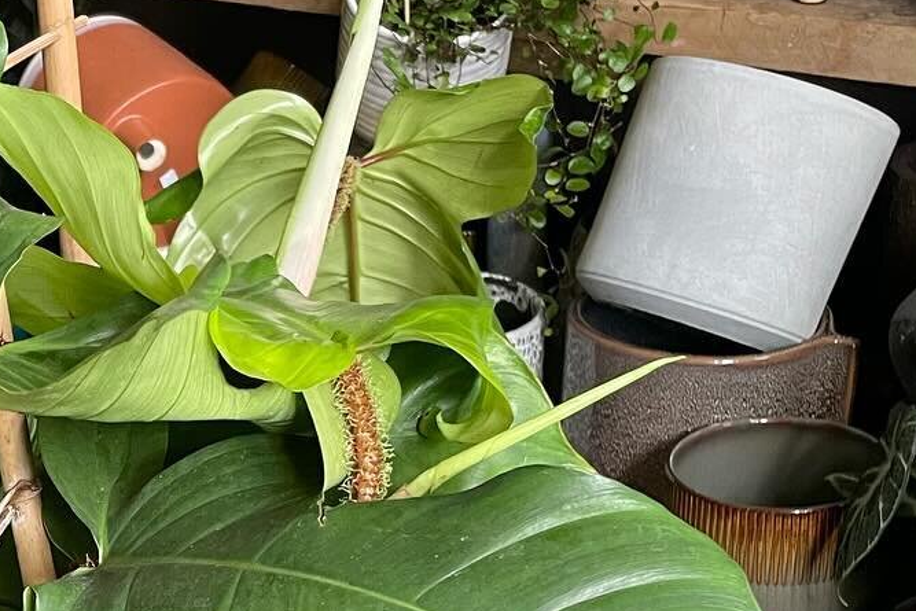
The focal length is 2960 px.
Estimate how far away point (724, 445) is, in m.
1.93
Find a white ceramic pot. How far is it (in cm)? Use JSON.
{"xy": [734, 201], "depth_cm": 188.5}
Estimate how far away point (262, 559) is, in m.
1.17
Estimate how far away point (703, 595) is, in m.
1.11
